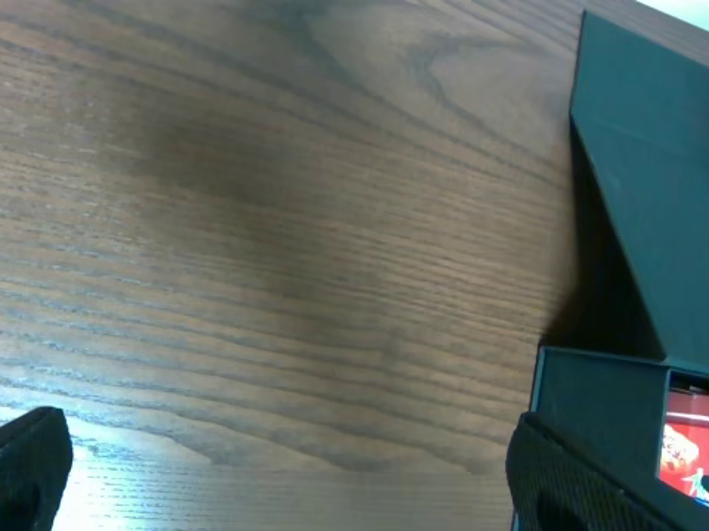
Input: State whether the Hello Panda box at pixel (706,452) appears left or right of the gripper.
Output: right
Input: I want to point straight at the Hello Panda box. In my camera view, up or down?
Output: down
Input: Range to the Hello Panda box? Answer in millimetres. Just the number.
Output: 240
